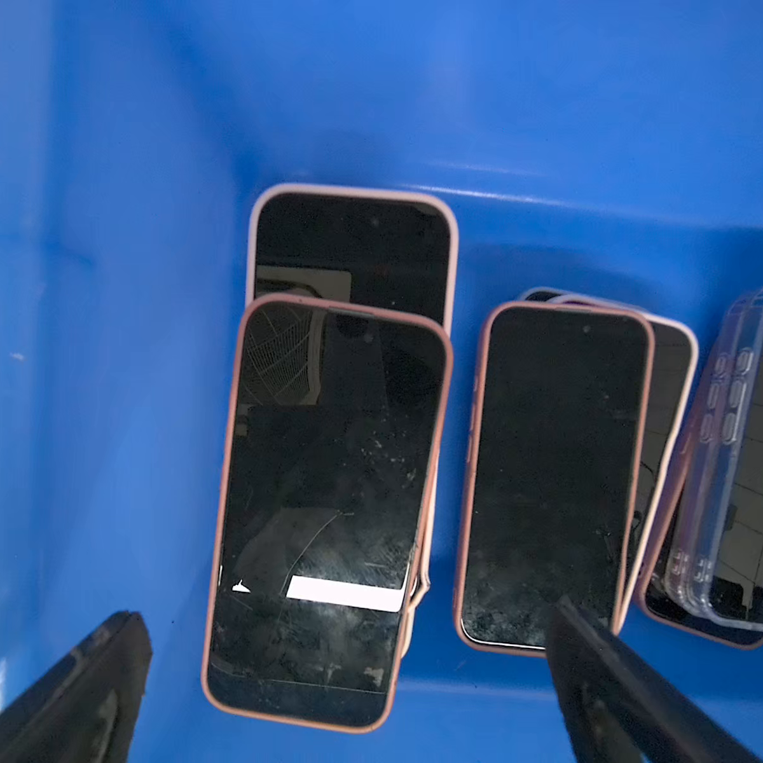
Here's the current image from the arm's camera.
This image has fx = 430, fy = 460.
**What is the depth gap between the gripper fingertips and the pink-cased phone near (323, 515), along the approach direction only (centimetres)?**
About 5.2 cm.

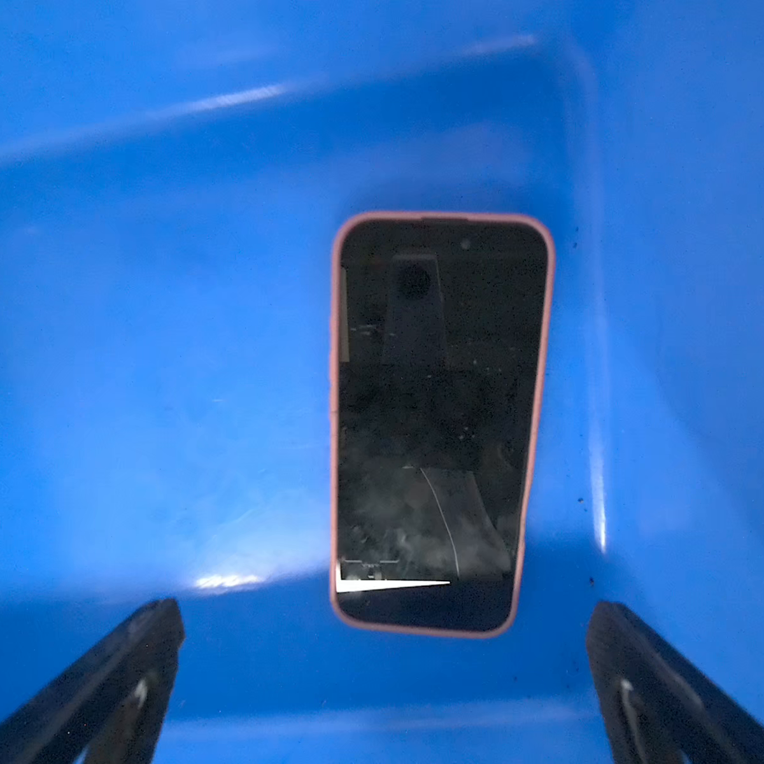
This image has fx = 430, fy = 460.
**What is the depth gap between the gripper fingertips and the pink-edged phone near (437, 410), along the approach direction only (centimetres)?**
About 7.3 cm.

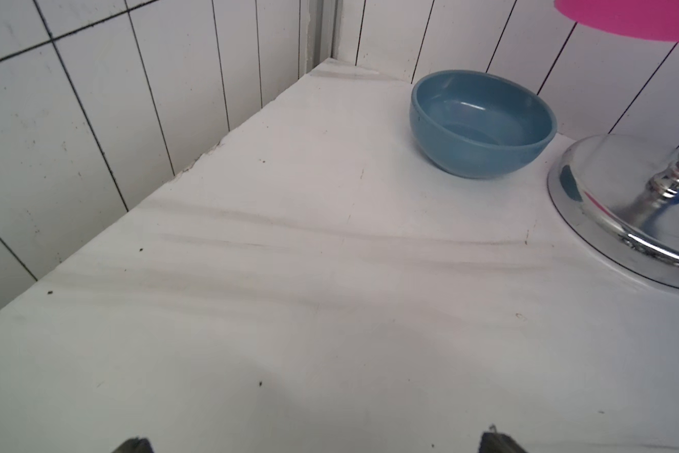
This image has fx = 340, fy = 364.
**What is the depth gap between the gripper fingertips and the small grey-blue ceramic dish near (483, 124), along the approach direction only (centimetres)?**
About 30.3 cm.

